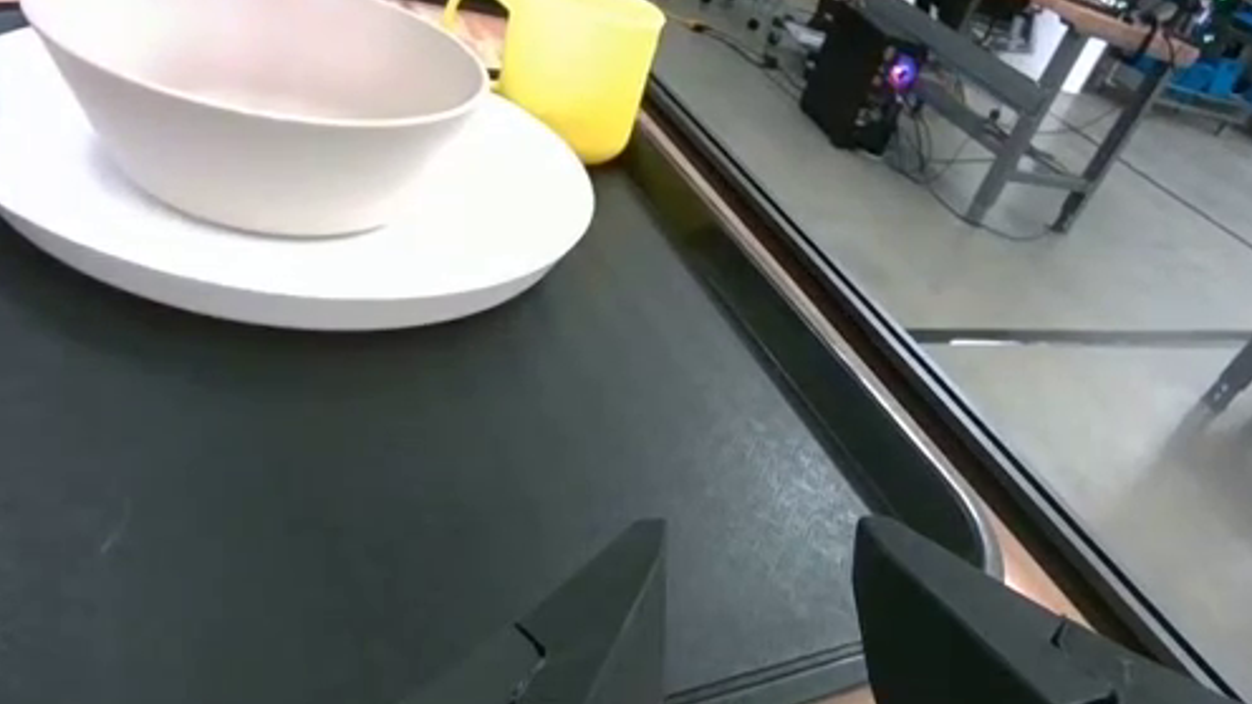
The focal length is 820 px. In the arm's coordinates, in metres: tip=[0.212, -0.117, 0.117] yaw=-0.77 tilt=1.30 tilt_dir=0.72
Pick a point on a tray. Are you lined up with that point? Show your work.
Tray: at (278, 528)
Where the gripper would land if it went straight down: below the image
Gap right in the image ≈ -0.105 m
Gap up in the image ≈ 0.100 m
Image right, in the arm's axes = (cos(yaw), sin(yaw)) = (cos(-0.77), sin(-0.77)) = (0.718, -0.696)
Image up, in the arm's axes = (-sin(yaw), cos(yaw)) = (0.696, 0.718)
Move = gap right · image right + gap up · image up = -0.105 · (0.718, -0.696) + 0.100 · (0.696, 0.718) = (-0.006, 0.145) m
Goal = tip + move = (0.212, -0.117) + (-0.006, 0.145) = (0.206, 0.028) m
Distance to move = √((-0.006)² + 0.145²) = 0.145 m
Lined up (within 0.02 m)? 0.145 ≥ 0.02, so no
